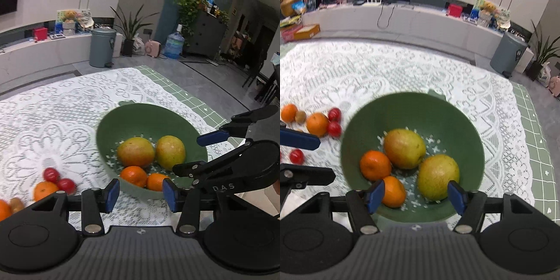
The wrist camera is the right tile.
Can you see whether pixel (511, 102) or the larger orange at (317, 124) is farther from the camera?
pixel (511, 102)
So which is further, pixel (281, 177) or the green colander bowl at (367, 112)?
the green colander bowl at (367, 112)
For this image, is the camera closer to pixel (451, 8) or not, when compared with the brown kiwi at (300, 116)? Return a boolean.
false
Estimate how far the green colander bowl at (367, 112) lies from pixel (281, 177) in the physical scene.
roughly 6.8 inches
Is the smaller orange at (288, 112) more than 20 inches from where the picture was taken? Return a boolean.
false
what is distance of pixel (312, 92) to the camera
roughly 13.2 inches
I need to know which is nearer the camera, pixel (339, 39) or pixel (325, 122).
pixel (325, 122)
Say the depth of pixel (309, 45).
roughly 18.6 inches
